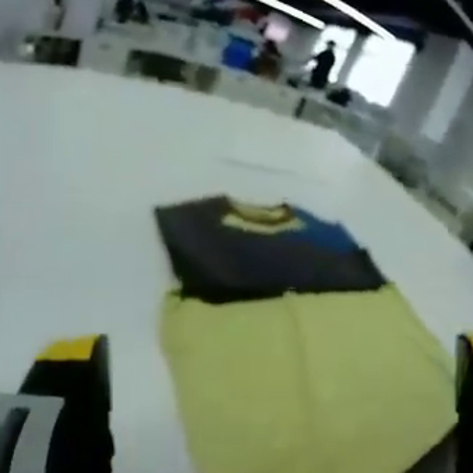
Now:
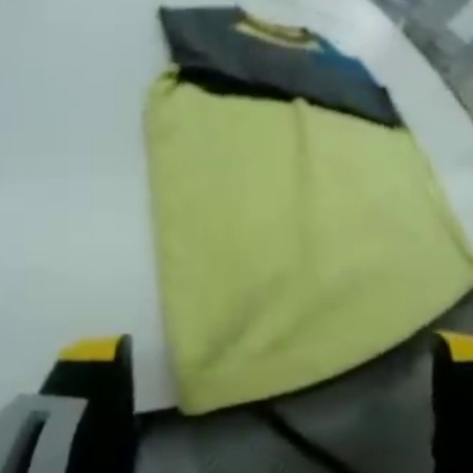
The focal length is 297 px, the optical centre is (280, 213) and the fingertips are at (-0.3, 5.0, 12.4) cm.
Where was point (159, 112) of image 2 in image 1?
[171, 331]
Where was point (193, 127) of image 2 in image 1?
[202, 344]
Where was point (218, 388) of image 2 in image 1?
out of view
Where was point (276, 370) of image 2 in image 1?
out of view
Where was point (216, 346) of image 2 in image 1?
out of view
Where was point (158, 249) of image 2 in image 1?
[191, 449]
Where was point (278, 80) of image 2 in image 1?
[268, 277]
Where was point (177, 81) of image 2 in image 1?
[182, 298]
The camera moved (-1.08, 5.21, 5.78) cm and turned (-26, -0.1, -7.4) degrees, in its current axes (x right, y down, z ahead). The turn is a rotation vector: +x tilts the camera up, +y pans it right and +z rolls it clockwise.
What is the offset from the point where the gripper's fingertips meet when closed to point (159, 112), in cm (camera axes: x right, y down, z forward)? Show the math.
Match in image 1: (171, 331)
Lens distortion: too large to triangulate
Estimated depth ≈ 19.7 cm
Right of the camera ≈ -8.9 cm
Down from the camera ≈ -7.5 cm
Offset = (right, down, depth) - fingertips = (-8.9, -7.5, 19.7) - (-0.3, 5.0, 12.4) = (-8.6, -12.5, 7.3) cm
Would closing now pinch that exact spot? no
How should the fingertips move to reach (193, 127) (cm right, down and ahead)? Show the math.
Match in image 1: (202, 344)
Lens distortion: too large to triangulate
Estimated depth ≈ 20.7 cm
Right of the camera ≈ -6.5 cm
Down from the camera ≈ -6.4 cm
Offset = (right, down, depth) - fingertips = (-6.5, -6.4, 20.7) - (-0.3, 5.0, 12.4) = (-6.2, -11.4, 8.3) cm
Would closing now pinch that exact spot? no
